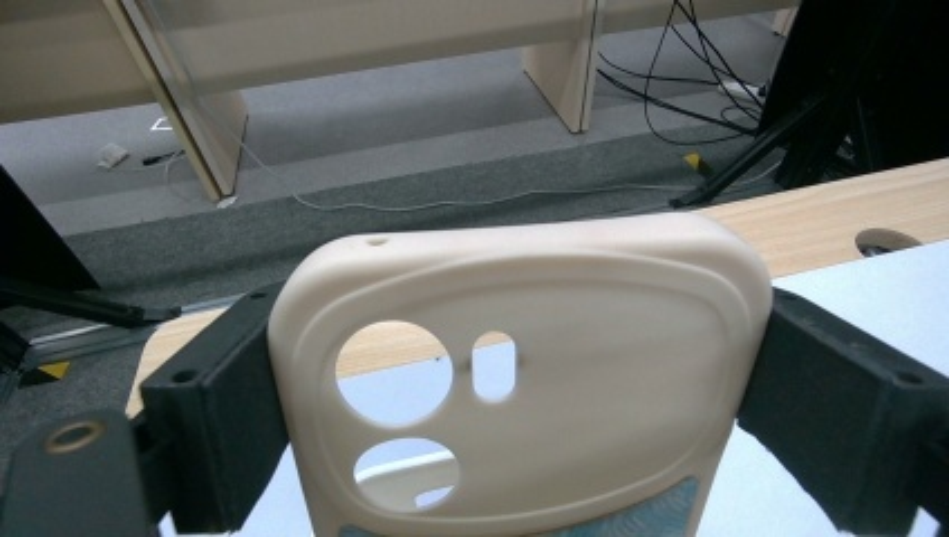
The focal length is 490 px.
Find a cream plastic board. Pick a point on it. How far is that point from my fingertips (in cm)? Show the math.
Where the fingertips would meet: pixel (514, 301), depth ≈ 11.4 cm
Cream plastic board: pixel (627, 298), depth ≈ 7.6 cm
Ahead = object depth - fingertip depth = 7.6 - 11.4 = -3.8 cm
Right of the fingertips ≈ 1.5 cm
Down from the fingertips ≈ -0.3 cm
Distance = √(ahead² + right² + down²) = √((-3.8)² + 1.5² + (-0.3)²) = 4.1 cm
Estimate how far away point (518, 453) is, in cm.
8.7
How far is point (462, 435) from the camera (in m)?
0.085
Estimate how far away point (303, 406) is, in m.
0.079
